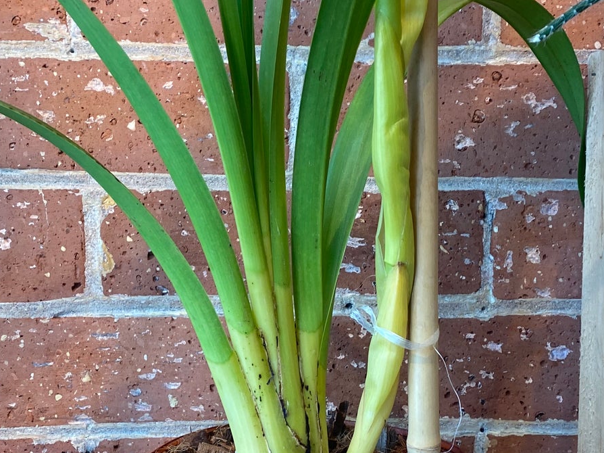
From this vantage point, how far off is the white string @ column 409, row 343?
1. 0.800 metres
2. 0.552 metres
2
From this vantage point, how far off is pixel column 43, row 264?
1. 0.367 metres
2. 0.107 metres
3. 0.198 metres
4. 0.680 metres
4
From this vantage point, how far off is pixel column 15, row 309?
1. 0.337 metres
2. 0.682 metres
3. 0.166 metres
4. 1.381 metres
2
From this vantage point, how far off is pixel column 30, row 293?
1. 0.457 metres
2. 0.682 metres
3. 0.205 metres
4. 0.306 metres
2
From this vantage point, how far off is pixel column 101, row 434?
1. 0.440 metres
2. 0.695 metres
2
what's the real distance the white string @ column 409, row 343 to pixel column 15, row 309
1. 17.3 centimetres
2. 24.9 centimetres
2
